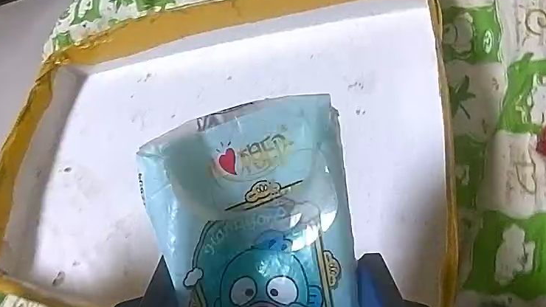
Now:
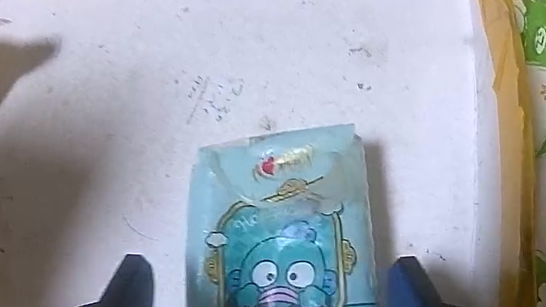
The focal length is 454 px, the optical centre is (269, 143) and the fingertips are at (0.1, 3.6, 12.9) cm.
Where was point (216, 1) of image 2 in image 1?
[250, 67]
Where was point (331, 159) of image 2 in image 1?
[309, 162]
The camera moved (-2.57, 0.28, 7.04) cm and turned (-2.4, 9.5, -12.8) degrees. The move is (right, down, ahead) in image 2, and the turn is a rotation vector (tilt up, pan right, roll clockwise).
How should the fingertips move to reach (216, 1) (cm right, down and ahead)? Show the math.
Same point in image 1: (250, 67)
Lens distortion: too large to triangulate
Estimated depth ≈ 20.5 cm
Right of the camera ≈ -2.5 cm
Down from the camera ≈ -6.7 cm
From the fingertips = (right, down, depth) - fingertips = (-2.5, -6.7, 20.5) - (0.1, 3.6, 12.9) = (-2.6, -10.3, 7.6) cm
Between the fingers? no
